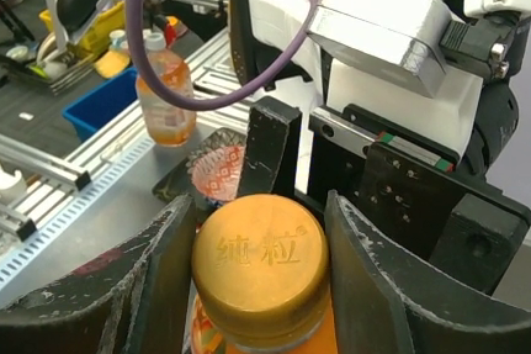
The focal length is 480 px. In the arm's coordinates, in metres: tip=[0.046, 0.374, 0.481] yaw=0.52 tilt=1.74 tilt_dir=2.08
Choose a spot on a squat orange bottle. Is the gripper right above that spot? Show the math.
Squat orange bottle: at (263, 331)
Spot straight below the gripper: (262, 206)
Offset right in the image: about 0.000 m
Offset up in the image: about -0.036 m
Image right, in the arm's axes = (cos(yaw), sin(yaw)) = (cos(0.52), sin(0.52)) = (0.868, 0.497)
Image up, in the arm's axes = (-sin(yaw), cos(yaw)) = (-0.497, 0.868)
Move = offset right * image right + offset up * image up = 0.000 * (0.868, 0.497) + (-0.036) * (-0.497, 0.868) = (0.018, -0.031) m
Goal = tip + move = (0.046, 0.374) + (0.018, -0.031) = (0.064, 0.343) m
Length of the move = sqrt(0.018^2 + (-0.031)^2) = 0.036 m
Lined up (within 0.02 m)? 0.036 >= 0.02, so no
